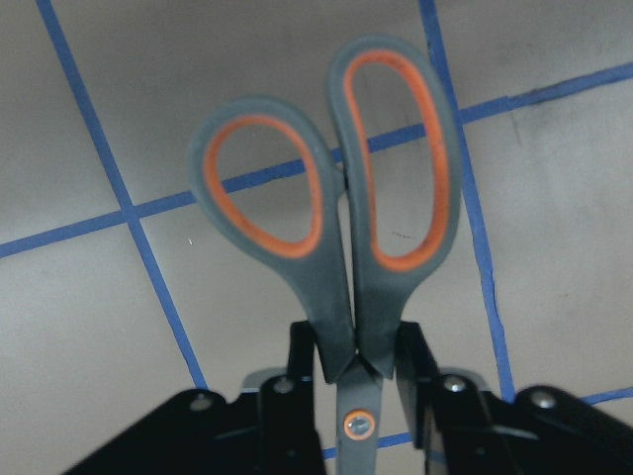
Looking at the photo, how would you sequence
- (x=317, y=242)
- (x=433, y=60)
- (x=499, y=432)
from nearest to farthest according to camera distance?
(x=499, y=432) < (x=317, y=242) < (x=433, y=60)

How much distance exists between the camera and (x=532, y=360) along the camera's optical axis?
1.162 feet

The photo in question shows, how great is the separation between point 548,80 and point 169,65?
9.81 inches

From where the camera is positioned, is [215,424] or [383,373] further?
[383,373]

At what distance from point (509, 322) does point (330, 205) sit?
26.2cm

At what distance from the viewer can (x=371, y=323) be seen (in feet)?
0.481

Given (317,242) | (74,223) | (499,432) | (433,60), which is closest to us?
(499,432)

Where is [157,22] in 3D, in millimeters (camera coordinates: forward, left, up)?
(302, 109, 140)

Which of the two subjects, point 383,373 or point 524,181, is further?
point 524,181

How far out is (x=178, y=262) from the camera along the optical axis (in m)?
0.348

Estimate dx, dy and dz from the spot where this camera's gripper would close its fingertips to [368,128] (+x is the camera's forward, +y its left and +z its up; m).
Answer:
(0.154, -0.018, 0.112)

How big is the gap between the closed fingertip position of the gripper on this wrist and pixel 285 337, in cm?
20.9

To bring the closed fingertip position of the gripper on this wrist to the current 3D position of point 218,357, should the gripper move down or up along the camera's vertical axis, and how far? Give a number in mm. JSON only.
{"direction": "down", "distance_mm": 58}

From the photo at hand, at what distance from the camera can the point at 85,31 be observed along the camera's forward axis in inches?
12.06

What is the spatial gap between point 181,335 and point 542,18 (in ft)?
1.107

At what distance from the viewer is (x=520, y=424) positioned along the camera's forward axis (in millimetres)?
103

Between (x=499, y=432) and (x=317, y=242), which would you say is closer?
(x=499, y=432)

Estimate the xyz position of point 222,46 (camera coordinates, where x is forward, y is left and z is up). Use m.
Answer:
(0.304, 0.068, 0.125)

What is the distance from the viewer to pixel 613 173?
31.2cm

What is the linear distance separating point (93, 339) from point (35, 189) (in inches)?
4.91

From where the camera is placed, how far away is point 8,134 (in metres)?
0.329

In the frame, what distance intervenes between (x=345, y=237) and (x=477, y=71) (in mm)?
138

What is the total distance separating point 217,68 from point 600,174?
0.880 ft

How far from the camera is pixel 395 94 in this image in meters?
0.306

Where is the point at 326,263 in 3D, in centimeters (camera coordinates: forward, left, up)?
(14.0, -0.1, -0.8)

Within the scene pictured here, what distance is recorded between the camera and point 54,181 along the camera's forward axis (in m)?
0.336

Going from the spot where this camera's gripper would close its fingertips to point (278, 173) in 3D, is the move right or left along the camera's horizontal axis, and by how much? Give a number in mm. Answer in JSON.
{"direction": "left", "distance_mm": 44}
